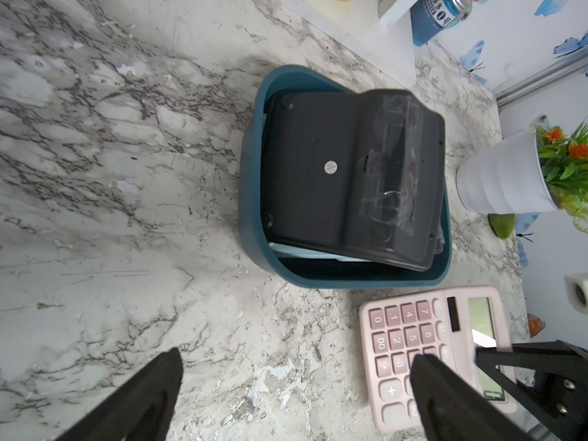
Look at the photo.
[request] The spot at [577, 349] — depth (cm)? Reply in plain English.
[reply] It's 21.9 centimetres away.
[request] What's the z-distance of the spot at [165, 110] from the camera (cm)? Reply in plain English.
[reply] It's 20.1 centimetres away.
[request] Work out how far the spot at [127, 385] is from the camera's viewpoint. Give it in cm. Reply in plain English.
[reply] The depth is 7.6 centimetres.
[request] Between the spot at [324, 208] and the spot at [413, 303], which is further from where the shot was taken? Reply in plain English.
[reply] The spot at [413, 303] is deeper.
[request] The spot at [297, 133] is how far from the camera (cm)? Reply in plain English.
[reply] The depth is 19.0 centimetres.
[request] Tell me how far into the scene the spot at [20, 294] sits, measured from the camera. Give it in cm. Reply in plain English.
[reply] It's 14.2 centimetres away.
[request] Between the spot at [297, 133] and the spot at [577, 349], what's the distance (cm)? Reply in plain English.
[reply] Best guess: 30.6 centimetres.
